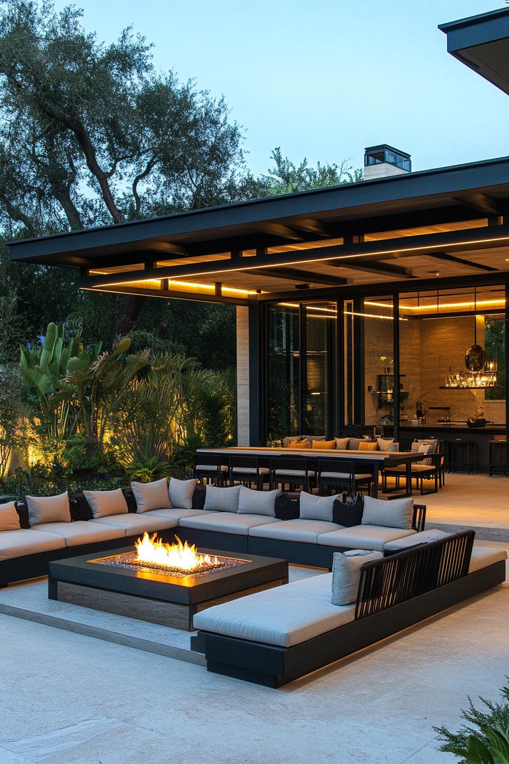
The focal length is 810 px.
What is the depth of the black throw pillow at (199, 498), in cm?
1030.5
